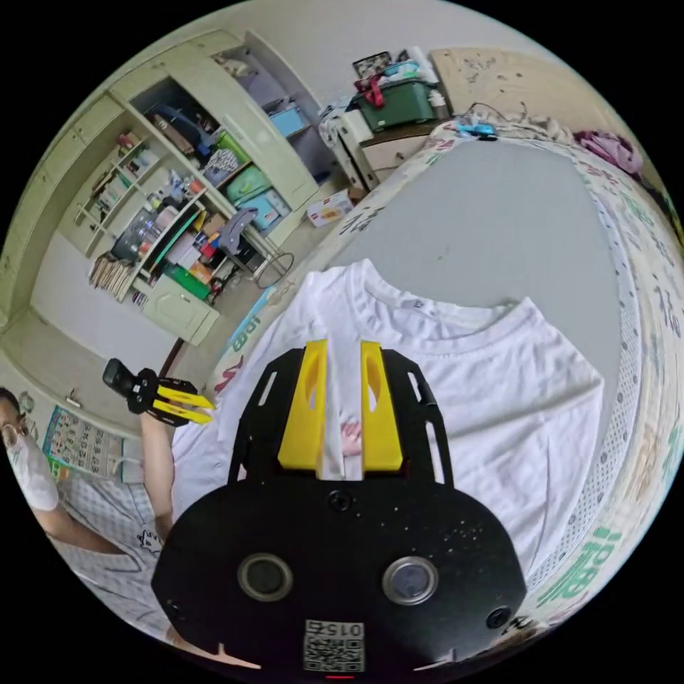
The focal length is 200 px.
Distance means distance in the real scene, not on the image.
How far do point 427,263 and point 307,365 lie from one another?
0.235 meters

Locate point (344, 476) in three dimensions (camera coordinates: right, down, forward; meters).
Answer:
(0.005, 0.123, 0.172)

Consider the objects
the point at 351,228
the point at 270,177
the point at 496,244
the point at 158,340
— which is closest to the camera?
the point at 496,244

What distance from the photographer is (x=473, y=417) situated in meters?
0.144

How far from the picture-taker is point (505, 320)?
16.2cm

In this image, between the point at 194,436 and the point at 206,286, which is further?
the point at 206,286

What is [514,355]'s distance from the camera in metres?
0.146

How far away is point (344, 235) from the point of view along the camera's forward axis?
0.415 m

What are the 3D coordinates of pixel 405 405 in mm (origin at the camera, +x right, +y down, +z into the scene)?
(27, 23, 77)

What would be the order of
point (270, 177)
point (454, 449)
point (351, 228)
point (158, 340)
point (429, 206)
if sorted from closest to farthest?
point (454, 449) → point (429, 206) → point (351, 228) → point (270, 177) → point (158, 340)

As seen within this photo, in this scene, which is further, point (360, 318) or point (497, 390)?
point (360, 318)

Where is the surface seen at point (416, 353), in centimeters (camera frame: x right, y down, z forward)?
(7.9, 0.5, 19.7)

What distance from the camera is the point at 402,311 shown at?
0.747ft

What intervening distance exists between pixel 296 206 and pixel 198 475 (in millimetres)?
2094

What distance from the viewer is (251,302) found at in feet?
4.831

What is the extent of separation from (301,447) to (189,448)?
39.9 centimetres

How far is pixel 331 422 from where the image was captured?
0.678ft

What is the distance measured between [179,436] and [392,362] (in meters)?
0.479

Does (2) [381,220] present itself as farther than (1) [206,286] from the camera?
No

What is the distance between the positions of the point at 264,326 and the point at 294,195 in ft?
6.064

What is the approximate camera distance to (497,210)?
22.5 cm

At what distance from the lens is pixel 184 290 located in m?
1.371

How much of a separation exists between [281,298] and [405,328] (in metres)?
0.288
